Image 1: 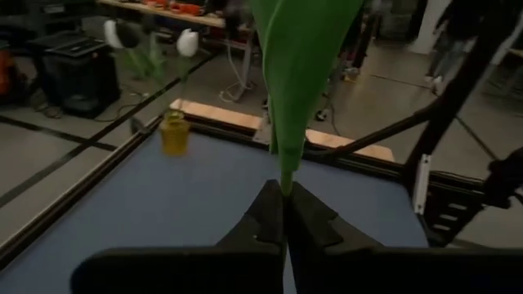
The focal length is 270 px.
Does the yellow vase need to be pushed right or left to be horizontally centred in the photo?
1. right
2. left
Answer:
1. right
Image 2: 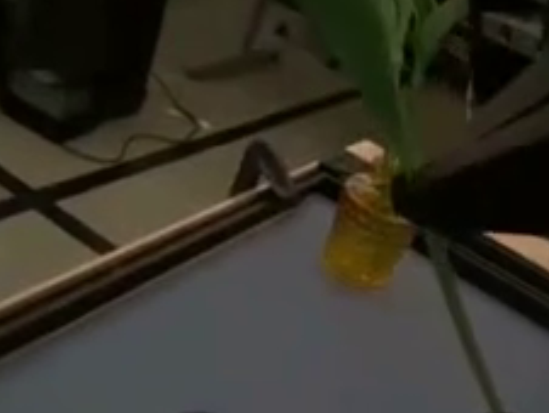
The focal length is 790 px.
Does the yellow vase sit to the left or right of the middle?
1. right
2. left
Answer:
1. right
